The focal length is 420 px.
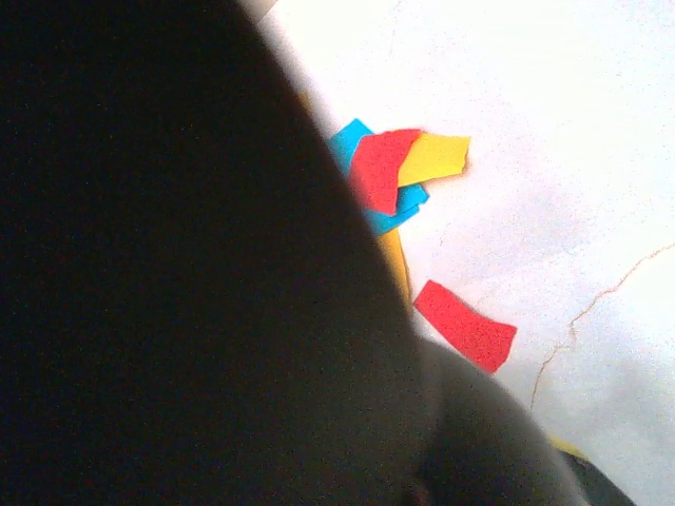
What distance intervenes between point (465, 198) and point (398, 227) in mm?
54

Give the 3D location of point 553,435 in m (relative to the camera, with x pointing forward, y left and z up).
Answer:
(0.209, -0.111, -0.093)

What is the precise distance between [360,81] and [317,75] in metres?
0.063

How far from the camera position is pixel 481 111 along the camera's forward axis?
270 mm

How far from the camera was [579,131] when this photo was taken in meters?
0.225

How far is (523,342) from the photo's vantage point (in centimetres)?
22.7

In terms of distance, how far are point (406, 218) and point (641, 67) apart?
0.502ft

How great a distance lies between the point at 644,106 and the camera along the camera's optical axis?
0.206 meters

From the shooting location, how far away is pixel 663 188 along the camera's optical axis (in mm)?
194

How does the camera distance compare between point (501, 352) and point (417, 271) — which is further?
point (417, 271)

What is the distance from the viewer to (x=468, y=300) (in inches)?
9.95

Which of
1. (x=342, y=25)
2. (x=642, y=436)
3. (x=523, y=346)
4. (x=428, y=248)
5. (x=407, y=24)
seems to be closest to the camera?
(x=642, y=436)

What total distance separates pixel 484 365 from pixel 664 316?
90mm

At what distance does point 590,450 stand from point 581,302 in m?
0.071

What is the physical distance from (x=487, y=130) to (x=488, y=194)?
43 millimetres

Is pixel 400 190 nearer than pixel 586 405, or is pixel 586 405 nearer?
pixel 586 405

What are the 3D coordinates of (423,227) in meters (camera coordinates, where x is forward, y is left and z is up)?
(0.286, -0.061, 0.018)

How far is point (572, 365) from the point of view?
0.682ft

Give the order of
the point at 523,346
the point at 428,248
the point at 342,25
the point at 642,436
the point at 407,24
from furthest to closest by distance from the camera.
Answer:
the point at 342,25
the point at 407,24
the point at 428,248
the point at 523,346
the point at 642,436

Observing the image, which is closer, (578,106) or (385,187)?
(578,106)

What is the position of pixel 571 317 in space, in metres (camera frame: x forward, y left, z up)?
(0.212, -0.122, -0.033)

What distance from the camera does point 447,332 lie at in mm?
259

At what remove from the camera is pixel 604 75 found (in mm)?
221
